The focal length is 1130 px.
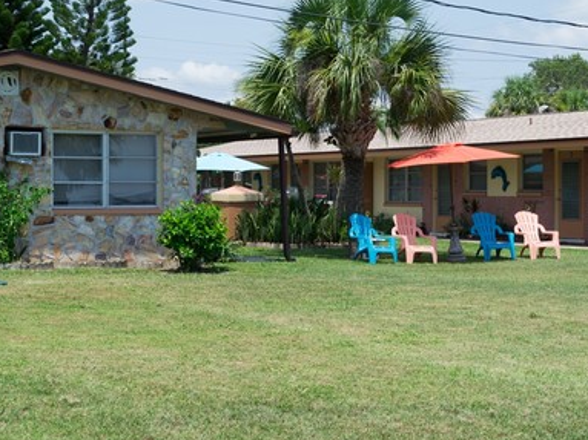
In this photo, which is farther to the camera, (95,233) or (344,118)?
(344,118)

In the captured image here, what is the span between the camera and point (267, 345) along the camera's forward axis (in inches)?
385

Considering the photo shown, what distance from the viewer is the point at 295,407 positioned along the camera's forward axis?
7164mm

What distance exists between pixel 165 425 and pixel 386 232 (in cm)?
2119

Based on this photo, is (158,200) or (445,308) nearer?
(445,308)

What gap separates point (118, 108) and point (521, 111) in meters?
33.8

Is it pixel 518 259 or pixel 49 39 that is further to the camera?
pixel 49 39

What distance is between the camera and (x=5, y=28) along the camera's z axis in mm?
34571

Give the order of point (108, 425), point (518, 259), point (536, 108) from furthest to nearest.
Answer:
point (536, 108)
point (518, 259)
point (108, 425)

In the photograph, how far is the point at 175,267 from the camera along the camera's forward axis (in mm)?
18202

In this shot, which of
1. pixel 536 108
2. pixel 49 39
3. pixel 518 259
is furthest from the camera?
pixel 536 108

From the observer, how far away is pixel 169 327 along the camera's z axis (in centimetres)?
1086

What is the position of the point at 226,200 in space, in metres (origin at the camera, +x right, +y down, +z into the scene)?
(-1.55, -0.46, 26.01)

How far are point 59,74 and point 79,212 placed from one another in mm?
2217

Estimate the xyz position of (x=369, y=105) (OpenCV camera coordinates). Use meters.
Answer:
(1.44, -2.21, 21.82)

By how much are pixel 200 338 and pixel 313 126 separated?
12.5 m

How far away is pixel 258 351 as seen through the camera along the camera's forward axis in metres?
9.40

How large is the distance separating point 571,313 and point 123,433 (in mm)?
7319

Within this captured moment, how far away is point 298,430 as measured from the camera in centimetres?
657

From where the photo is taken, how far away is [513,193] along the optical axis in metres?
28.5

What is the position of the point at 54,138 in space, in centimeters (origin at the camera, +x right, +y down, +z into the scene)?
(-378, -129, 1780)

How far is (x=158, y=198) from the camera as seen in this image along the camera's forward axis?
1853cm

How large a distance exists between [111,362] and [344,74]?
508 inches
